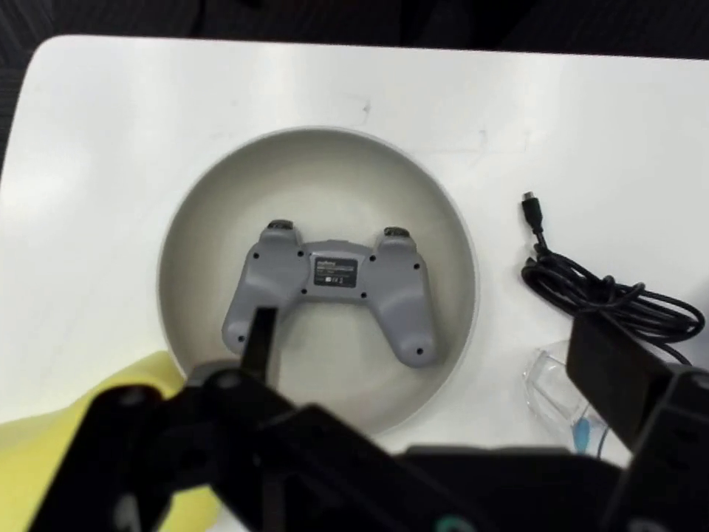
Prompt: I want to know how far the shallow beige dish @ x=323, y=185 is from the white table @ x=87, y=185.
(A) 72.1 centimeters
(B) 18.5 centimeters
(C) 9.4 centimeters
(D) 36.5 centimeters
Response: B

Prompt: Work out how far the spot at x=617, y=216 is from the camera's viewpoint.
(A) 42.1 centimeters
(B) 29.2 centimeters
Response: A

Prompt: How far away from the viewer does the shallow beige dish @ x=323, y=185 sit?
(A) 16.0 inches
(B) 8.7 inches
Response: A

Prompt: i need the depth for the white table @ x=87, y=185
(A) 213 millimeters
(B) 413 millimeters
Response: B

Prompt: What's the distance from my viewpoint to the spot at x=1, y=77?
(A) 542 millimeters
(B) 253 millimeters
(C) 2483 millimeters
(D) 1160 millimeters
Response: D

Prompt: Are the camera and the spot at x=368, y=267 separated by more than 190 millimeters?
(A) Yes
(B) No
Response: A

